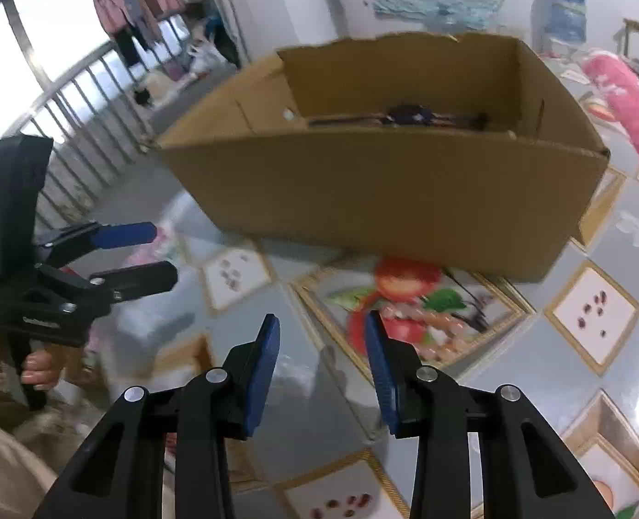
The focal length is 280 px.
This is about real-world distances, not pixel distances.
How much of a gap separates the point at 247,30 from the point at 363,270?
1.74m

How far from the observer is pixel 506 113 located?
0.721 ft

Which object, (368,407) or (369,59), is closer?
(368,407)

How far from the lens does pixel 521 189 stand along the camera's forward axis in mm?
91

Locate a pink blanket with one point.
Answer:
[638, 106]

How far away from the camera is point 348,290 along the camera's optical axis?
0.18 metres

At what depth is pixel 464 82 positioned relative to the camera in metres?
0.22

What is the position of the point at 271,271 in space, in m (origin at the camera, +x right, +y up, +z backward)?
(-0.036, -0.009, -0.209)

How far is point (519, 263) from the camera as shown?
0.13 metres

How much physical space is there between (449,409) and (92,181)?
8.357 feet

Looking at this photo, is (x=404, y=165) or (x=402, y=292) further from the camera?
(x=402, y=292)

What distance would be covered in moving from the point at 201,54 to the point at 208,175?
151.9cm

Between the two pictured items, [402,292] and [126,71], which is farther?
[126,71]

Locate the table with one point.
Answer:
(601, 383)

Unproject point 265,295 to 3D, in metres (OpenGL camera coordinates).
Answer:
(-0.038, -0.026, -0.199)

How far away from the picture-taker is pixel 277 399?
0.15 m

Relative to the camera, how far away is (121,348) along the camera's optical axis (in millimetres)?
208

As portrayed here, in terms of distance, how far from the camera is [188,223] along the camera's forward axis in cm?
27.8

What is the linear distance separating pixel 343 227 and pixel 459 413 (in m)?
0.13
